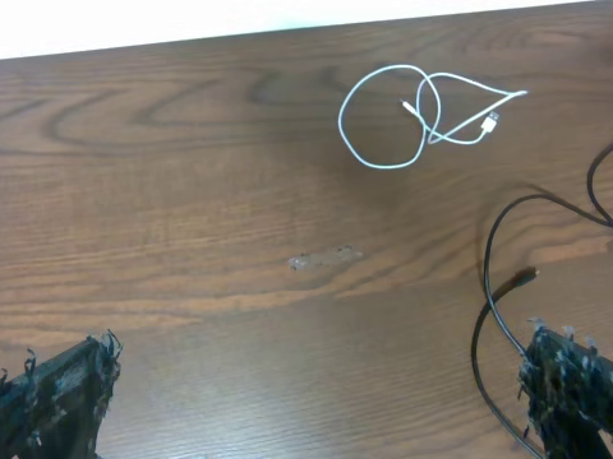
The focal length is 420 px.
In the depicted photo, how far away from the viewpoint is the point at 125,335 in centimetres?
42.3

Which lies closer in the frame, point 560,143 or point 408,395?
point 408,395

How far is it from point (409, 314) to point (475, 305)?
7.5 centimetres

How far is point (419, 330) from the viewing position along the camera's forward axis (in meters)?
0.441

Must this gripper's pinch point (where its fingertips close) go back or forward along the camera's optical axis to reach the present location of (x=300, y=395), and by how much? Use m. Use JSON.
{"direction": "forward", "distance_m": 0.322}

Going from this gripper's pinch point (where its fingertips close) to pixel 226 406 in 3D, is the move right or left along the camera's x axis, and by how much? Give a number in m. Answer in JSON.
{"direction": "left", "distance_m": 0.078}

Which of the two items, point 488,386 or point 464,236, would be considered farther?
point 464,236

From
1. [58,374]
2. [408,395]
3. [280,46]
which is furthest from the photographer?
[280,46]

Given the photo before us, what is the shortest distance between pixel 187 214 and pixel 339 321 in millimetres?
204

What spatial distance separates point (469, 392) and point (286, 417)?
189 millimetres

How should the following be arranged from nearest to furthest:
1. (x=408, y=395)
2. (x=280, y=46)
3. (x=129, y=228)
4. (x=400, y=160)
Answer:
1. (x=408, y=395)
2. (x=129, y=228)
3. (x=400, y=160)
4. (x=280, y=46)

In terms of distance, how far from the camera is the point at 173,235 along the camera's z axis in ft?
1.490

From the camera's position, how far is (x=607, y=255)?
1.561 feet

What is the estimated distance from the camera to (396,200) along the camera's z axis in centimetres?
48.0

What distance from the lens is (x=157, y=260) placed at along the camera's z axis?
1.462 feet

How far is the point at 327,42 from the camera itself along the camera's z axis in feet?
1.758

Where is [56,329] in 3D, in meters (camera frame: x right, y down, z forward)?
(-0.255, 0.102, 0.420)

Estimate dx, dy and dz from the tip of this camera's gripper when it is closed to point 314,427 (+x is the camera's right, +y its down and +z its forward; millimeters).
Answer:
(9, 162, 314)

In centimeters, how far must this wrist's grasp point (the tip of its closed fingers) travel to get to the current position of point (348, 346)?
35.1

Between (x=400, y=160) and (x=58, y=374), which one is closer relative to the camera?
(x=58, y=374)

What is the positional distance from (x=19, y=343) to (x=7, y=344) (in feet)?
0.041

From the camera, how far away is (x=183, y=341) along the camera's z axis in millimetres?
425

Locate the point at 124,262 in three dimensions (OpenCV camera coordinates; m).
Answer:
(-0.195, 0.035, 0.443)

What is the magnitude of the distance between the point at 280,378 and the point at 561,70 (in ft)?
1.733

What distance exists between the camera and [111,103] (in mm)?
494

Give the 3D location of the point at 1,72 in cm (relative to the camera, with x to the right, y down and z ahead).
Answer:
(-37.1, -19.2, 49.8)

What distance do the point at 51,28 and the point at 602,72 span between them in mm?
695
